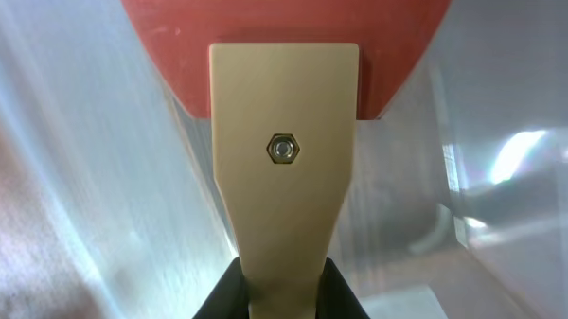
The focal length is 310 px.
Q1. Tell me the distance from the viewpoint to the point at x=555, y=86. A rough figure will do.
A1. 19 cm

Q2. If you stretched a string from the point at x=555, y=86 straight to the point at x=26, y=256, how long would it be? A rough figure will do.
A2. 39 cm

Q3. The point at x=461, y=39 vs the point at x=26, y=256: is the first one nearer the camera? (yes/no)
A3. yes

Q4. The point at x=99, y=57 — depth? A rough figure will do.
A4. 19 cm

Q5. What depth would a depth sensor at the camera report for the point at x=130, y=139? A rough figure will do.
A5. 21 cm

